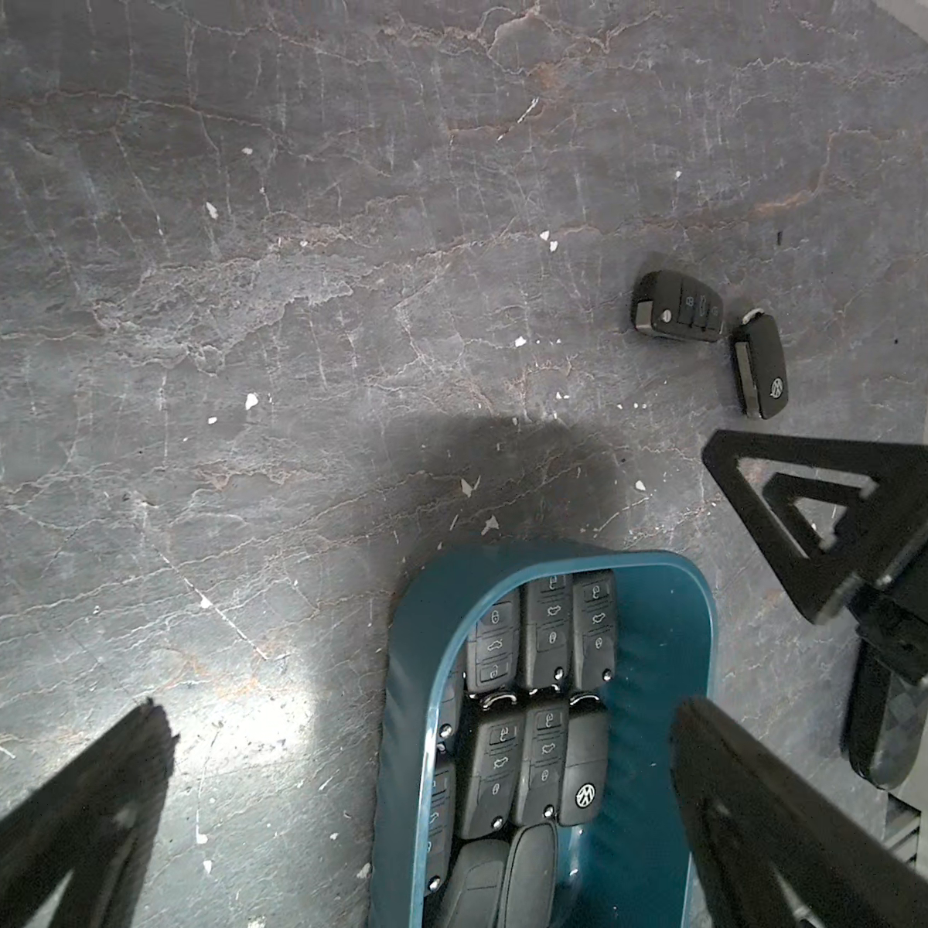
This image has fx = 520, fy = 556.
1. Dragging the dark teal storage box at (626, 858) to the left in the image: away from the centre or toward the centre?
toward the centre
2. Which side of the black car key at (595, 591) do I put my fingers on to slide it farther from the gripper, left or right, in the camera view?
left
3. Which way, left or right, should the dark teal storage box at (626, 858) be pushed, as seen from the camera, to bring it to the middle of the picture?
left
